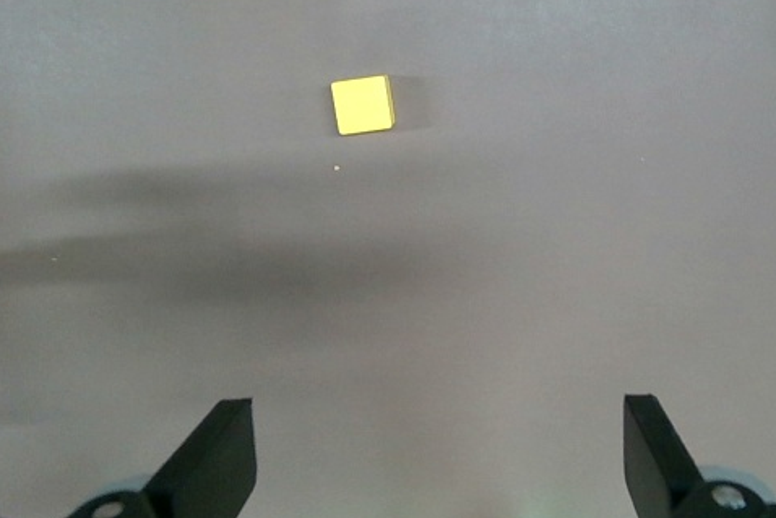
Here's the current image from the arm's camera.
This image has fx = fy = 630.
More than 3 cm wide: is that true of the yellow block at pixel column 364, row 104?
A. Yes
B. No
A. Yes
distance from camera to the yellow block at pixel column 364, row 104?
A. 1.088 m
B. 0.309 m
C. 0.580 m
C. 0.580 m
